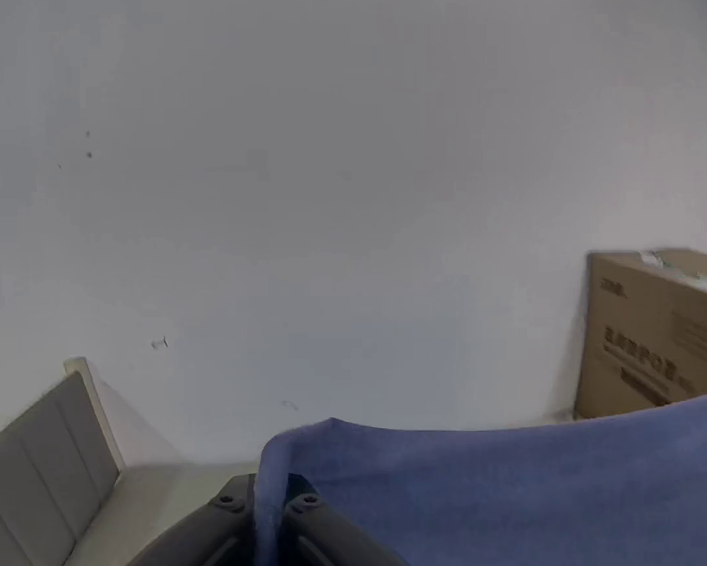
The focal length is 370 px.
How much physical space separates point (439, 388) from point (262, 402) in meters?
0.497

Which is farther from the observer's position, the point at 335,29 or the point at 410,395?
the point at 410,395

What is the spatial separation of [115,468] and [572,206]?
1560 millimetres

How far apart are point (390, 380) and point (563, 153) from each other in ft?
2.636

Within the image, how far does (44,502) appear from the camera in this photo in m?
0.533

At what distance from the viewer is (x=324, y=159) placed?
86.5 centimetres

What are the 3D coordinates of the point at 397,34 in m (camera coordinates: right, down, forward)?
(0.144, -0.627, 0.822)

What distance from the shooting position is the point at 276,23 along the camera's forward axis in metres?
0.780

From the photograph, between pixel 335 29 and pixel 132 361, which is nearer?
pixel 335 29

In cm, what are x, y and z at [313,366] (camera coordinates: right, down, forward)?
(-10.2, 22.0, 95.6)

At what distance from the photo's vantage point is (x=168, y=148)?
0.808 metres

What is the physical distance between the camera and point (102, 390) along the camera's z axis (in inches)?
35.30

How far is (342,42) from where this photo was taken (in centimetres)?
81.1

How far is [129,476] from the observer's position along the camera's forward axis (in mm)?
885

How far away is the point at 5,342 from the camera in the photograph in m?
0.825

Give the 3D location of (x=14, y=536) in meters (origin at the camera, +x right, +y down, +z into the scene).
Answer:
(-0.665, 0.522, 0.404)

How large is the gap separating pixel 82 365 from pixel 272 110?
2.890 feet

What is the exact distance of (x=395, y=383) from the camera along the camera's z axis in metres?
0.993

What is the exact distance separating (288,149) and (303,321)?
1.401ft

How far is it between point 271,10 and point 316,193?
19.64 inches
